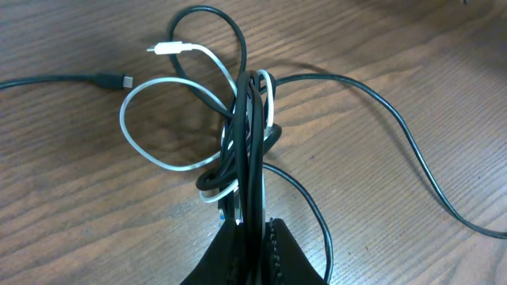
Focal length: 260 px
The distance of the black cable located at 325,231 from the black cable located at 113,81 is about 21.2 centimetres.
